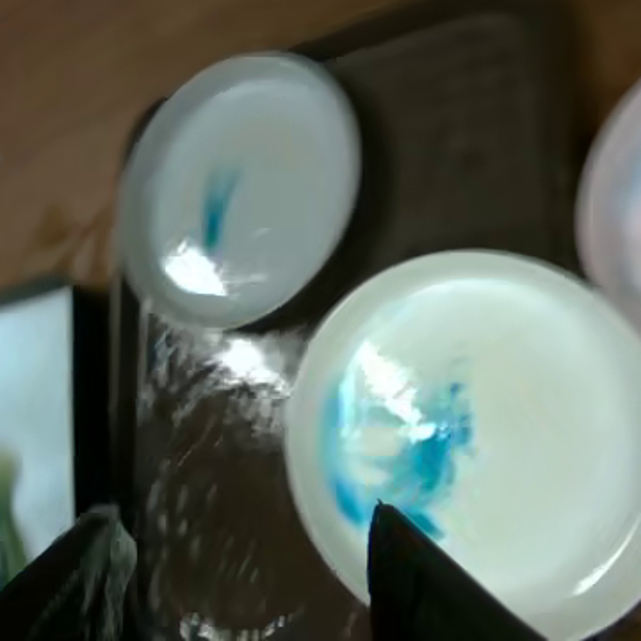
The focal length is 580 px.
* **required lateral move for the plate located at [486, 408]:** right
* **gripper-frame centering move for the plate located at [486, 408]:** right by 0.121 meters, down by 0.091 meters
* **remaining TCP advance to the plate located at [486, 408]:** 0.175 meters
